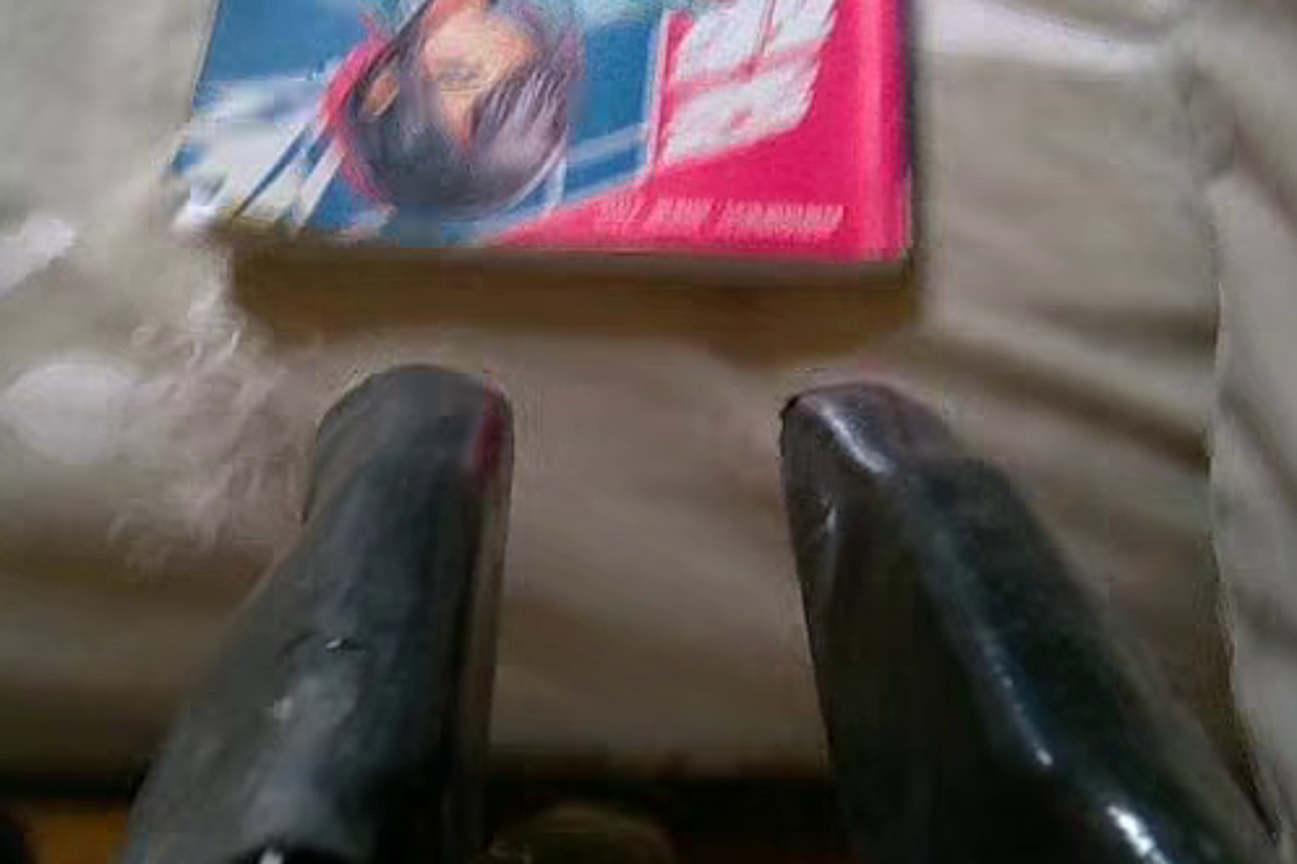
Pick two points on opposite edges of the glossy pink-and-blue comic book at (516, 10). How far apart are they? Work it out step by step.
True span ~ 15.0 cm
Opposite edges: (215, 10), (906, 10)
Span in pixels = 906 - 215 = 691 px
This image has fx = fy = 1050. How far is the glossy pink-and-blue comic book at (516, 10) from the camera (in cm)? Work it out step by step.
Depth = focal length * true span / span in pixels = 1050 * 15.0 / 691 = 22.8 cm
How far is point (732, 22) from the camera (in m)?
0.228
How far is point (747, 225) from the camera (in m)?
0.210
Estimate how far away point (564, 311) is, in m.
0.221
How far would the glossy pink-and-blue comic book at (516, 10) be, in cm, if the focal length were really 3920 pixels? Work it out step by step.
Depth = focal length * true span / span in pixels = 3920 * 15.0 / 691 = 85.1 cm
